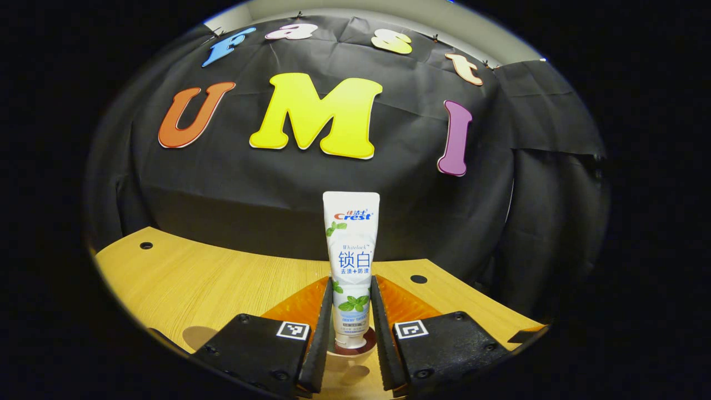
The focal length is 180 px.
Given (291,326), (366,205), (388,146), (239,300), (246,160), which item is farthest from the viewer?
(388,146)

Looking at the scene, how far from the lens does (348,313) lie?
118 millimetres

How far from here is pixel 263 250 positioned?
42.7 cm

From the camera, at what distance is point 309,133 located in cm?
41.6

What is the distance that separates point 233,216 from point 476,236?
0.763m

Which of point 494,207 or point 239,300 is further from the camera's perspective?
point 494,207

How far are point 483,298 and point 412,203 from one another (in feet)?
1.244

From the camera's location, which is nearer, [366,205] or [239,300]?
[366,205]

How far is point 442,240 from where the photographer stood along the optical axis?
524 millimetres

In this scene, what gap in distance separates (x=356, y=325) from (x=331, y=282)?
5.1 cm

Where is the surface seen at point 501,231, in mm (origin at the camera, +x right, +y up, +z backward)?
(580, -115, -513)

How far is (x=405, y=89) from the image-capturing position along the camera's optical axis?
1.484ft

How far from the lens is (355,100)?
0.424 metres

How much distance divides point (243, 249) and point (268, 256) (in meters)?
0.077

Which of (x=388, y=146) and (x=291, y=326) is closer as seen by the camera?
(x=291, y=326)

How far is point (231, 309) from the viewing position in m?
0.199

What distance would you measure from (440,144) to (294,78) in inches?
19.93

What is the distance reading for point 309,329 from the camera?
64 mm

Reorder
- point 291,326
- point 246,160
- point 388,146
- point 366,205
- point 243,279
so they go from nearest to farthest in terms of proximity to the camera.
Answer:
point 291,326 < point 366,205 < point 243,279 < point 246,160 < point 388,146

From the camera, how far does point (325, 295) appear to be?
109 millimetres

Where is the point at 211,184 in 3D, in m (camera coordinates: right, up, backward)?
(-0.374, 0.066, -0.355)

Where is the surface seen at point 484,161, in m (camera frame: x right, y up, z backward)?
(0.467, 0.181, -0.489)

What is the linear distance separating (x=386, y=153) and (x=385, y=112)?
5.79 inches
